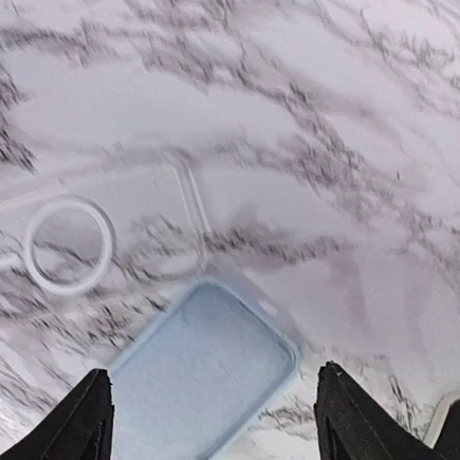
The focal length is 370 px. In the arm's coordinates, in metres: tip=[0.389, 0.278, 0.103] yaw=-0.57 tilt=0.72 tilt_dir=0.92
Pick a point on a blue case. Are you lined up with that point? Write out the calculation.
Blue case: pixel (212, 362)
Where the gripper would land if it went straight down: (199, 346)
Offset right in the picture ≈ 0.007 m
Offset up in the picture ≈ -0.010 m
Picture right, in the arm's axes = (cos(yaw), sin(yaw)) = (cos(-0.57), sin(-0.57)) = (0.842, -0.540)
Picture up, in the arm's axes = (-sin(yaw), cos(yaw)) = (0.540, 0.842)
Move = offset right · picture right + offset up · picture up = 0.007 · (0.842, -0.540) + (-0.010) · (0.540, 0.842) = (0.000, -0.012) m
Goal = tip + move = (0.389, 0.278) + (0.000, -0.012) = (0.389, 0.266) m
Length of the move = √(0.000² + (-0.012)²) = 0.012 m
Lined up (within 0.02 m)? 0.012 < 0.02, so yes
